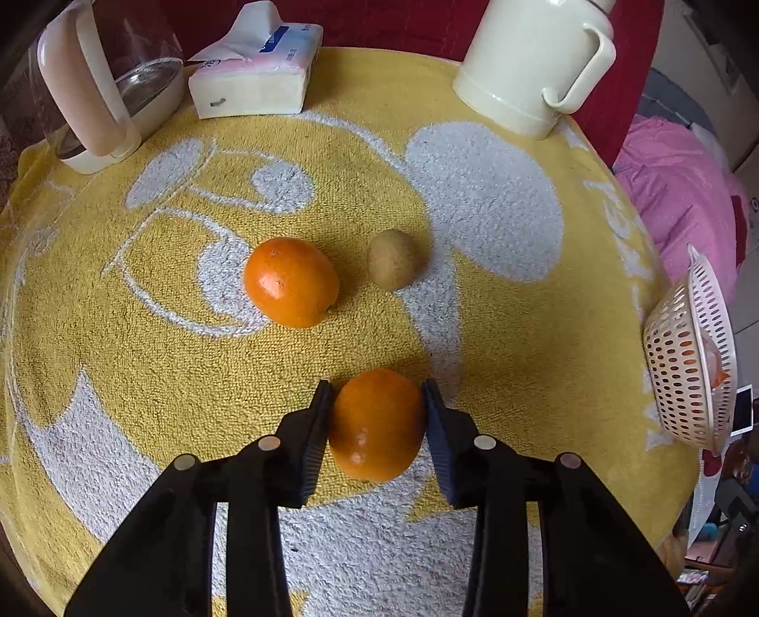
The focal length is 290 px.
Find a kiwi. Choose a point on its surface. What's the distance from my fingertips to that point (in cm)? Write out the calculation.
Where the fingertips would meet: pixel (376, 389), depth: about 13.1 cm
Kiwi: pixel (393, 260), depth: about 13.1 cm
Forward = object depth - fingertip depth = 13.1 - 13.1 = 0.0 cm
Right of the fingertips: about 0.8 cm
Down from the fingertips: about -5.9 cm
Total distance = sqrt(forward^2 + right^2 + down^2) = sqrt(0.0^2 + 0.8^2 + (-5.9)^2) = 6.0 cm
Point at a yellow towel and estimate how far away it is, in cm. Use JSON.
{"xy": [138, 350], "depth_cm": 11.3}
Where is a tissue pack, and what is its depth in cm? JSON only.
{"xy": [251, 76], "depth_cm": 14.4}
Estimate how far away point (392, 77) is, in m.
0.225
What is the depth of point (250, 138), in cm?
16.8
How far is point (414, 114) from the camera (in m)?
0.205
